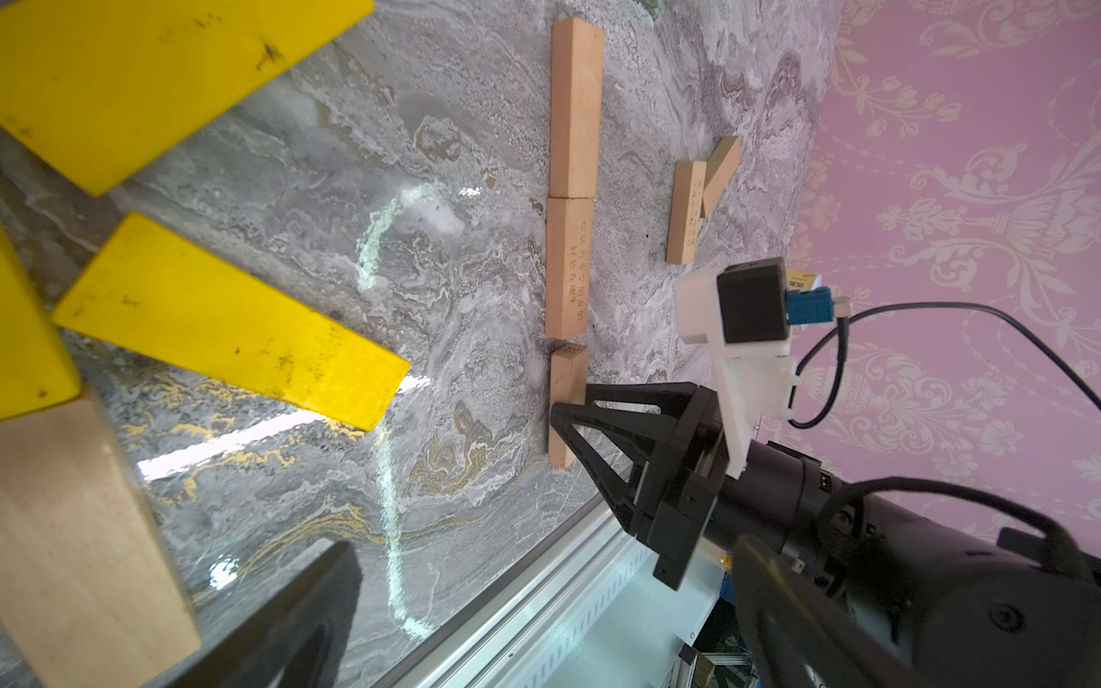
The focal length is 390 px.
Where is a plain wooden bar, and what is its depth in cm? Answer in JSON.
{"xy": [567, 211], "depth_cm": 20.6}
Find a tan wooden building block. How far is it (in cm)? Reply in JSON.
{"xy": [690, 170], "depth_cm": 29.7}
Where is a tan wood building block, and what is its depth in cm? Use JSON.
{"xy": [575, 36], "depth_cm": 18.1}
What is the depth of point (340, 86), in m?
0.130
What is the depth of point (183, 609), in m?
0.122
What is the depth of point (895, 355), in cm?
61.5
